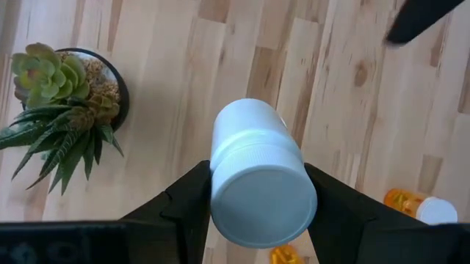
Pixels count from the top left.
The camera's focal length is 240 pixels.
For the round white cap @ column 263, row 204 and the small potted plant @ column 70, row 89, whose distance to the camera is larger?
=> That's the small potted plant.
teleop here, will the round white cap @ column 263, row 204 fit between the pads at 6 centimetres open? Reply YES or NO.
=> YES.
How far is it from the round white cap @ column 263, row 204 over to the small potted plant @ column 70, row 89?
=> Approximately 23.3 centimetres.
